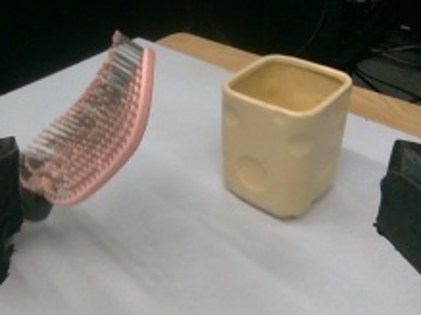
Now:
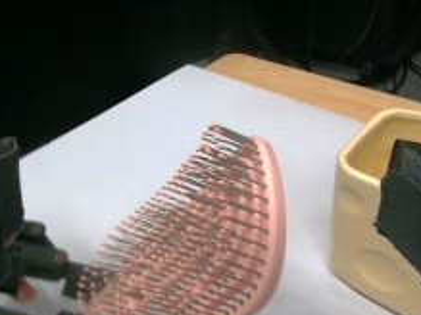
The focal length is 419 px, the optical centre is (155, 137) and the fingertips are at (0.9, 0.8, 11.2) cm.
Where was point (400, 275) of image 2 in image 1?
[263, 174]
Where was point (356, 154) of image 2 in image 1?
[240, 84]
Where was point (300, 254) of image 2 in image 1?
[205, 178]
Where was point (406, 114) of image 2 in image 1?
[283, 59]
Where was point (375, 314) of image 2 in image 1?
[251, 213]
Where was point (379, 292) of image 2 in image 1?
[253, 194]
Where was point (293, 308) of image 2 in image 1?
[189, 210]
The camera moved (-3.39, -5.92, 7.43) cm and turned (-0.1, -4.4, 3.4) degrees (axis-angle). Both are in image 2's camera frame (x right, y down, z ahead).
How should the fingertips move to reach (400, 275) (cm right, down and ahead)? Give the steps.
Match in image 1: (263, 174)
Lens distortion: small
With the camera's turn undone = (263, 174) rotated by (0.1, 4.4, -3.4) degrees = (300, 167)
Parallax in y = 167 - 275 = -108 px
Pixels from centre = 167 - 137 = 30 px
Depth = (focal length * move down - pixels from centre * move ahead) / parallax = (419 * (-5.92) - 30 * 7.43) / (-108) = (-2480.48 - 222.9) / (-108) = -2703.38 / (-108) = 25.0 cm
Right of the camera: about 14.8 cm
Down from the camera: about 8.4 cm
From the fingertips = (right, down, depth) - fingertips = (14.8, 8.4, 25.0) - (0.9, 0.8, 11.2) = (13.9, 7.6, 13.8) cm
Between the fingers? no
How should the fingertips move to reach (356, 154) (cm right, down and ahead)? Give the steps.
Match in image 1: (240, 84)
Lens distortion: small
With the camera's turn undone = (240, 84) rotated by (0.1, 4.4, -3.4) degrees = (271, 76)
Parallax in x = 271 - 356 = -85 px
Pixels from centre = 271 - 155 = 116 px
Depth = (focal length * move right - pixels from centre * move ahead) / parallax = (419 * (-3.39) - 116 * 7.43) / (-85) = (-1420.41 - 861.88) / (-85) = -2282.29 / (-85) = 26.9 cm
Right of the camera = (x - centre x) * depth / focal length = (356 - 155) * 26.9 / 419 = 12.9 cm
Down from the camera = (y - centre y) * depth / focal length = (154 - 137) * 26.9 / 419 = 1.1 cm
From the fingertips = (right, down, depth) - fingertips = (12.9, 1.1, 26.9) - (0.9, 0.8, 11.2) = (12.0, 0.3, 15.7) cm
Between the fingers? no
